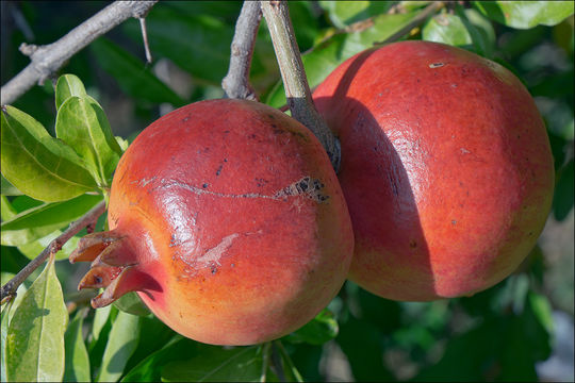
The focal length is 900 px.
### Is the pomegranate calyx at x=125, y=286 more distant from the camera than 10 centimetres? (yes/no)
Yes

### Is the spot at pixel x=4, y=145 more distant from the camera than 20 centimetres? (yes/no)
Yes

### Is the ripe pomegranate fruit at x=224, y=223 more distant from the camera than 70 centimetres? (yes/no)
No

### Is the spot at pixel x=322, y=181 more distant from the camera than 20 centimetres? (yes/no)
Yes

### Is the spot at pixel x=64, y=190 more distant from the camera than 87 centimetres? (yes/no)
No

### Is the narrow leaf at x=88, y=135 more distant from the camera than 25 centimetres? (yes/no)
Yes

